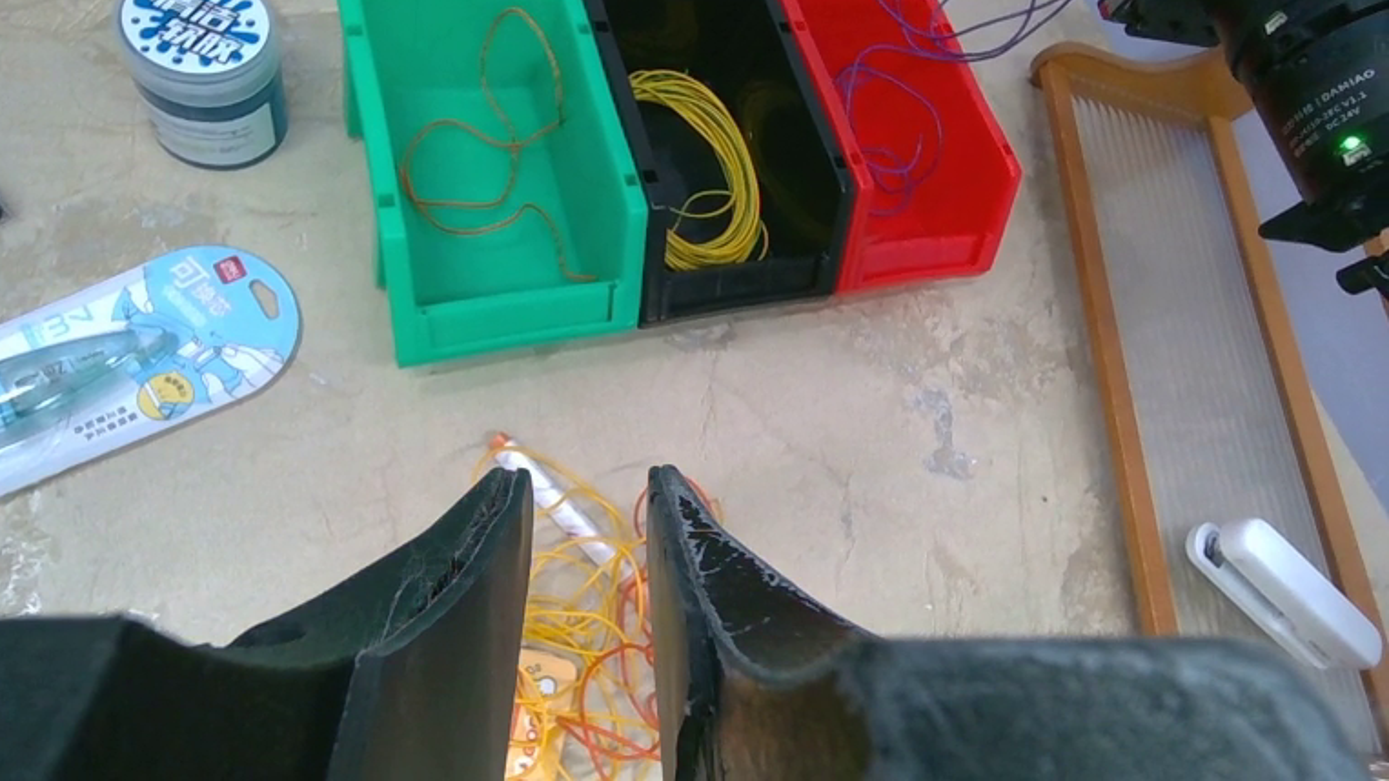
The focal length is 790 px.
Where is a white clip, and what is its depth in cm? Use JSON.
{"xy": [1286, 590], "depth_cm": 43.6}
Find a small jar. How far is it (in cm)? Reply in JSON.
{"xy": [201, 62], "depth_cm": 33.5}
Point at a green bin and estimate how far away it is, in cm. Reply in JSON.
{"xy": [483, 179], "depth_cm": 43.2}
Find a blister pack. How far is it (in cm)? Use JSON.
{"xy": [84, 372], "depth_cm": 33.1}
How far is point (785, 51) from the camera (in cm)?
43.3
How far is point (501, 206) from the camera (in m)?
0.429
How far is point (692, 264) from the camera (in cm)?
44.1
